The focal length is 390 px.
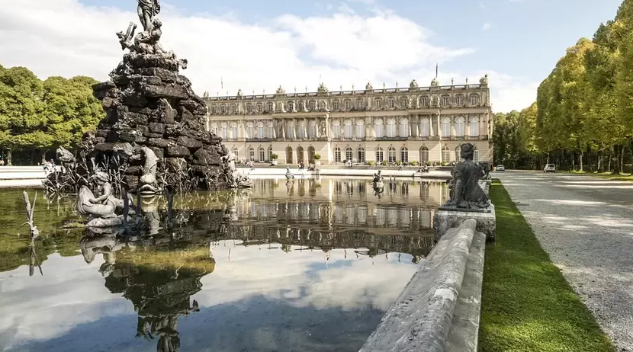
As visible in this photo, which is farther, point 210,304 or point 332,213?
point 332,213

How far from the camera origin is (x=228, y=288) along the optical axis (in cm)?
489

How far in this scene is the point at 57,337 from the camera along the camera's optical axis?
12.1 ft

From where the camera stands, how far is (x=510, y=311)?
144 inches

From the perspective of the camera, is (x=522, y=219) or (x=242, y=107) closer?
(x=522, y=219)

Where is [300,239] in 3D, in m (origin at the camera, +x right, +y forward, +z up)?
(-0.30, 7.68, -1.24)

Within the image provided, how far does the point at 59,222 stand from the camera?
31.1 ft

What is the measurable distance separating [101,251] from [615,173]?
38673 mm

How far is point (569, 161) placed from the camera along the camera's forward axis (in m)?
62.0

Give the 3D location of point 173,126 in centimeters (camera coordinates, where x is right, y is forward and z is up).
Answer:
(-681, 1893, 236)

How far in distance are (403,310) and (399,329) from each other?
1.41 feet

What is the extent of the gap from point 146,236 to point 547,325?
6.83 metres

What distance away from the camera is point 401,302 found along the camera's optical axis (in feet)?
11.4

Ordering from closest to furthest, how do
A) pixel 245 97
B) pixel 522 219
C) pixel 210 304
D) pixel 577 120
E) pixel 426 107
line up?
pixel 210 304, pixel 522 219, pixel 577 120, pixel 426 107, pixel 245 97

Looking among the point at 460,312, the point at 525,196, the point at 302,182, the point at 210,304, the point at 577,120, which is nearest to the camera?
the point at 460,312

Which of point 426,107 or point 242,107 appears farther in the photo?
point 242,107

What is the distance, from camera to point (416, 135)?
6072cm

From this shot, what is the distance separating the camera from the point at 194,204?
12910 mm

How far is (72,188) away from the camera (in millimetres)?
18403

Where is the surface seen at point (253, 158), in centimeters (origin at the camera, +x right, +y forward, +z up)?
(-1127, 7101, 314)

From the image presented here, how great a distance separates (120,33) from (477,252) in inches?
849

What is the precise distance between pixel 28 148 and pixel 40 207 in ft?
135

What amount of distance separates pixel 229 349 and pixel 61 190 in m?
18.0
